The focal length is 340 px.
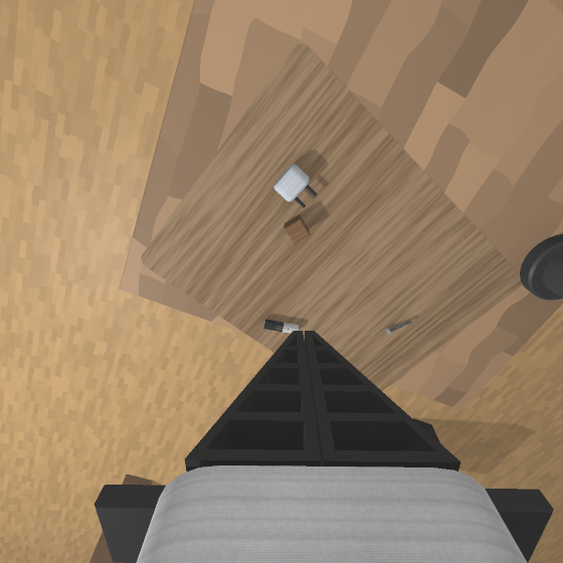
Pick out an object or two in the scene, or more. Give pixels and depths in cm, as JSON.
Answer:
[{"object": "battery", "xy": [279, 326], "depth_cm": 48.2}, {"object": "charger", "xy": [293, 184], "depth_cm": 38.2}, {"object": "bolt", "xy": [399, 326], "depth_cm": 49.2}, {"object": "cube", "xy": [297, 228], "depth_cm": 40.6}]

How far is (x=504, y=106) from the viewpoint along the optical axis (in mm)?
370

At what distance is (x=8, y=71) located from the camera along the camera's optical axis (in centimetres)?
101.8

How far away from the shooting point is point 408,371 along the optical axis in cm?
54.1

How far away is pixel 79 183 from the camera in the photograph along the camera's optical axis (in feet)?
3.835

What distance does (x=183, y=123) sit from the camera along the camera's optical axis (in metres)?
0.374

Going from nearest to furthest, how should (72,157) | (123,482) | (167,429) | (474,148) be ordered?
(474,148) < (72,157) < (167,429) < (123,482)

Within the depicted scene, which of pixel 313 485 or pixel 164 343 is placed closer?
pixel 313 485

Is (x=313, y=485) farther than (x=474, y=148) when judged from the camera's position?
No

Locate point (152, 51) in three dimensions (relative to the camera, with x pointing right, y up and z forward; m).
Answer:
(-0.385, 0.684, 0.999)

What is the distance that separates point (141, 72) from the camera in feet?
3.357

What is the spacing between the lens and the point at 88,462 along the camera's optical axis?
72.52 inches

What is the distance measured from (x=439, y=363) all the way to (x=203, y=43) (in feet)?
1.753

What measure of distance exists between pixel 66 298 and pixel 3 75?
0.779 meters

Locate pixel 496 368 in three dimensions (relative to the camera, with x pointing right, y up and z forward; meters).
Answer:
(0.346, -0.140, 0.540)

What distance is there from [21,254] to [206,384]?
36.42 inches

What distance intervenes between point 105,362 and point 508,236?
160.5cm

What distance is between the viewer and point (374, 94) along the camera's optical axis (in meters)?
0.363
